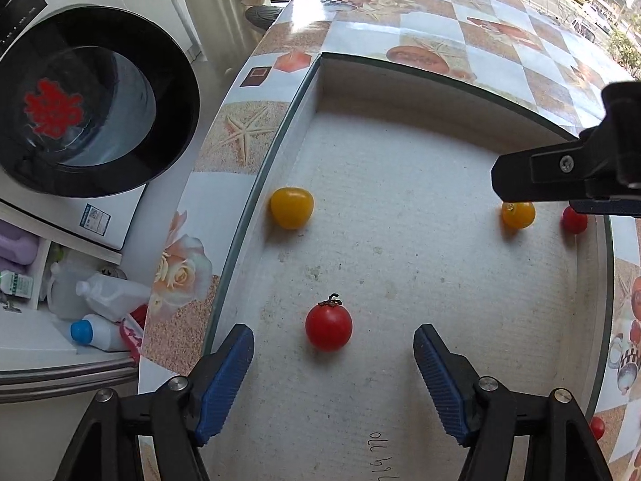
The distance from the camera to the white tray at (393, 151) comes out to 15.4 centimeters.
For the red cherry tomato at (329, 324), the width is 2.1 centimeters.
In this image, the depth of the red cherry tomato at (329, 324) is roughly 11.4 centimeters.
